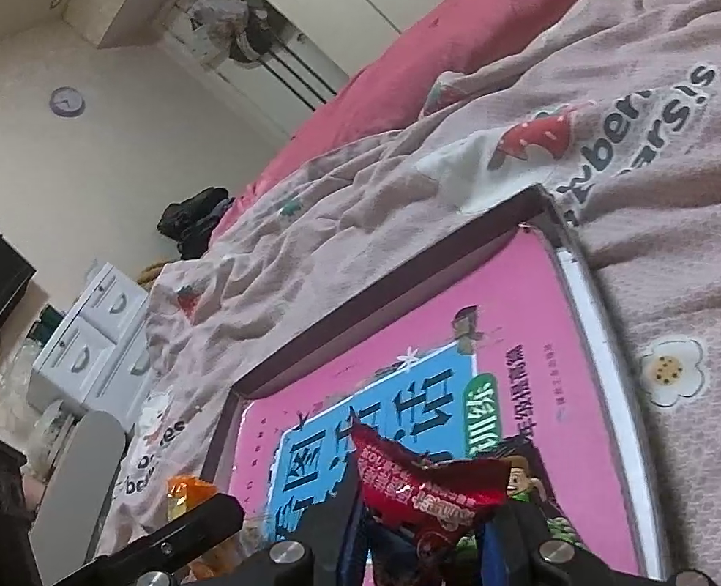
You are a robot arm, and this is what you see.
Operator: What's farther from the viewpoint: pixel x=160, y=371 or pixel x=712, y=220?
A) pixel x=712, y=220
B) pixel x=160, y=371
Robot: B)
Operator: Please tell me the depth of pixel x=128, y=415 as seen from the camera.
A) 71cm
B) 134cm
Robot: B)
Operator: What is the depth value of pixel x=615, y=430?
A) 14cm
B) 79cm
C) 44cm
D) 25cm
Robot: A)
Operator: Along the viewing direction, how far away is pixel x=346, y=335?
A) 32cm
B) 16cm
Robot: A)
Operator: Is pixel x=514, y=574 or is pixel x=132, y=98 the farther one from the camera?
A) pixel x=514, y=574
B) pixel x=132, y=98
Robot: B)
